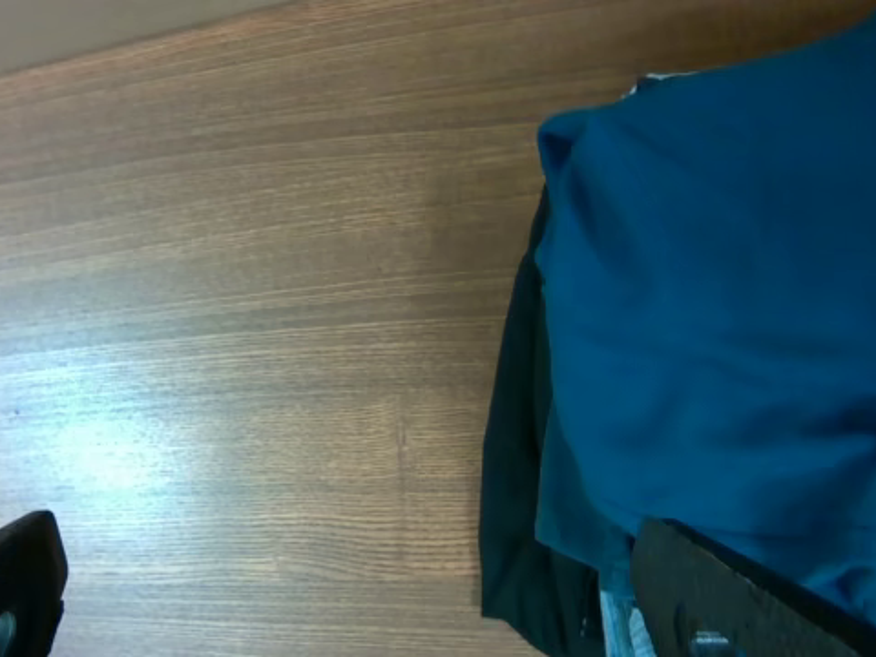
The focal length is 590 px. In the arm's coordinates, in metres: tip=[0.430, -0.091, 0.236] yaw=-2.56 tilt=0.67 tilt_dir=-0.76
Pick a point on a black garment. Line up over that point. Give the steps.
Black garment: pixel (539, 586)
Spot straight below the gripper: (441, 483)
Error right in the picture ≈ 0.048 m
Error up in the picture ≈ -0.047 m
Picture right, in the arm's axes = (cos(yaw), sin(yaw)) = (cos(-2.56), sin(-2.56)) = (-0.836, -0.549)
Picture up, in the arm's axes = (-sin(yaw), cos(yaw)) = (0.549, -0.836)
Move = error right × picture right + error up × picture up = 0.048 × (-0.836, -0.549) + (-0.047) × (0.549, -0.836) = (-0.066, 0.013) m
New position = tip + move = (0.430, -0.091) + (-0.066, 0.013) = (0.364, -0.078) m
Distance to move = √((-0.066)² + 0.013²) = 0.067 m
Lined up before moving (within 0.02 m)? 0.067 ≥ 0.02, so no
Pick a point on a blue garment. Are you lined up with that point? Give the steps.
Blue garment: pixel (745, 247)
Spot straight below the gripper: (441, 483)
Error right in the picture ≈ 0.112 m
Error up in the picture ≈ 0.085 m
Picture right, in the arm's axes = (cos(yaw), sin(yaw)) = (cos(-2.56), sin(-2.56)) = (-0.836, -0.549)
Picture up, in the arm's axes = (-sin(yaw), cos(yaw)) = (0.549, -0.836)
Move = error right × picture right + error up × picture up = 0.112 × (-0.836, -0.549) + 0.085 × (0.549, -0.836) = (-0.047, -0.133) m
New position = tip + move = (0.430, -0.091) + (-0.047, -0.133) = (0.383, -0.224) m
Distance to move = √((-0.047)² + (-0.133)²) = 0.141 m
Lined up (within 0.02 m)? 0.141 ≥ 0.02, so no
